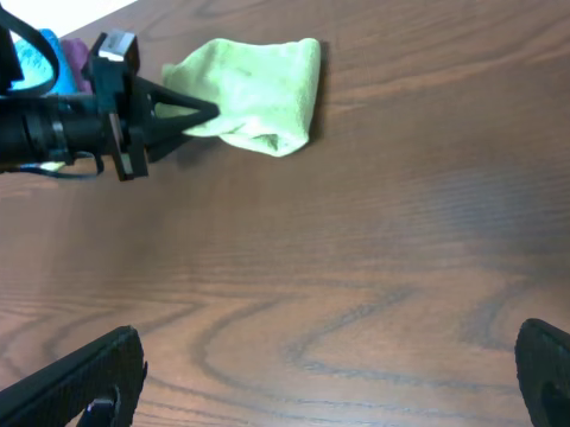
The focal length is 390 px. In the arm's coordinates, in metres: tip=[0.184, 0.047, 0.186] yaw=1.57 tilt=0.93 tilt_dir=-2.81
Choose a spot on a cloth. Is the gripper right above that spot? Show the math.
Cloth: pixel (260, 77)
Spot straight below the gripper: (437, 376)
Gap right in the picture ≈ -0.137 m
Gap up in the picture ≈ 0.282 m
Picture right, in the arm's axes = (cos(yaw), sin(yaw)) = (cos(1.57), sin(1.57)) = (0.001, 1.000)
Picture up, in the arm's axes = (-sin(yaw), cos(yaw)) = (-1.000, 0.001)
Move = gap right × picture right + gap up × picture up = -0.137 × (0.001, 1.000) + 0.282 × (-1.000, 0.001) = (-0.282, -0.137) m
Target = tip + move = (0.184, 0.047) + (-0.282, -0.137) = (-0.098, -0.090) m
Distance to move = √((-0.282)² + (-0.137)²) = 0.314 m
Lined up (within 0.02 m)? 0.314 ≥ 0.02, so no
